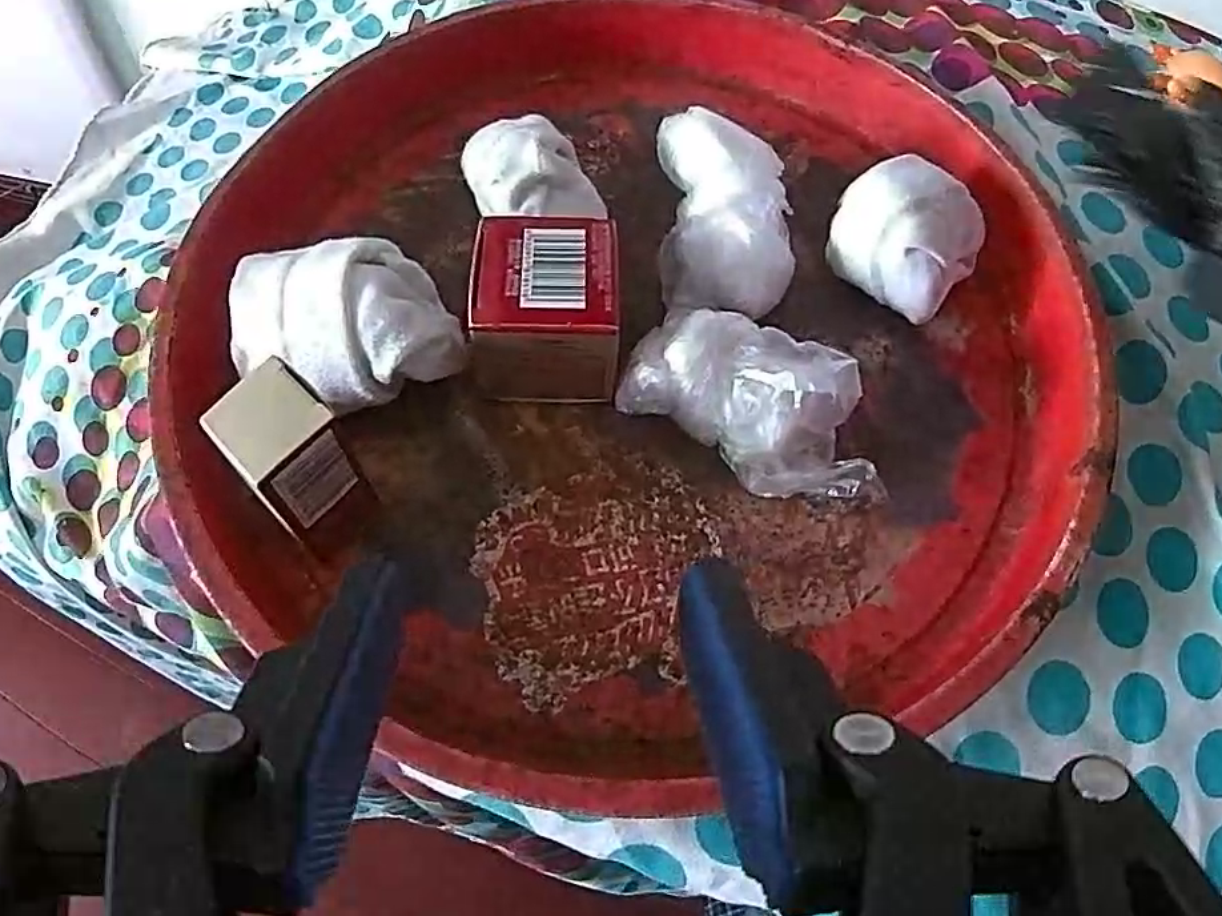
Question: How wide does the hand have to open to take the cloth near (346, 312)?
Answer: 0.070 metres

Question: How wide does the hand have to open to take the red barcode box near (546, 276)?
Answer: 0.044 metres

